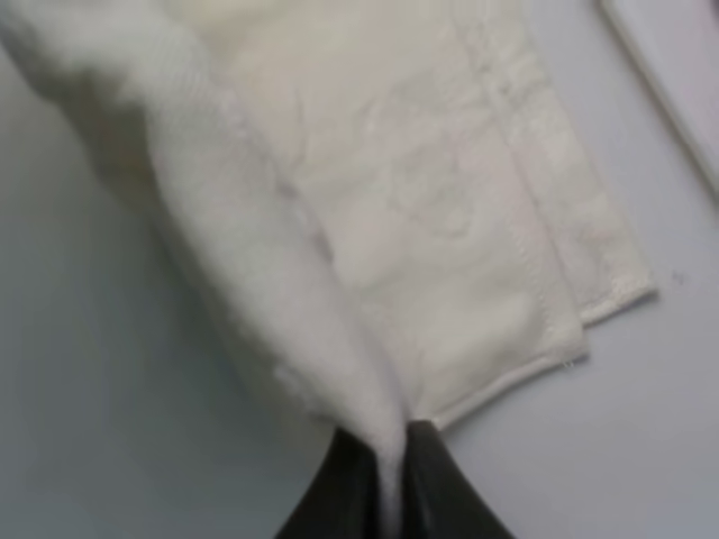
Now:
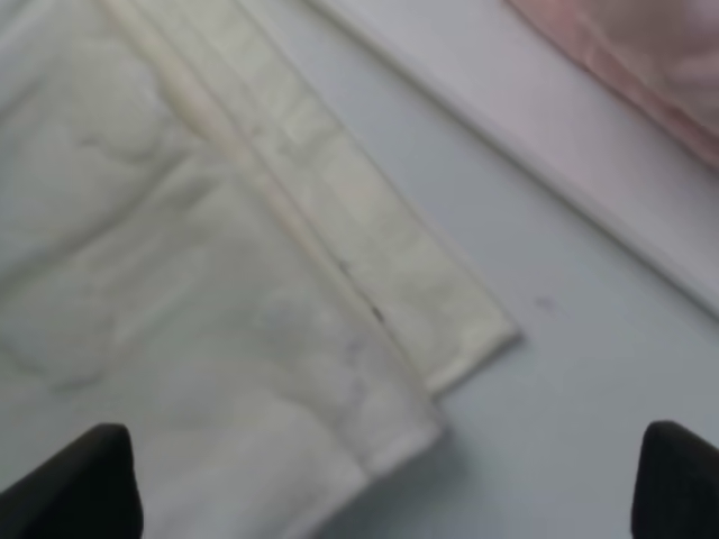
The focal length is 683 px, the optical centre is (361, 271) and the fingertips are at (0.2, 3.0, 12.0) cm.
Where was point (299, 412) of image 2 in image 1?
[464, 289]
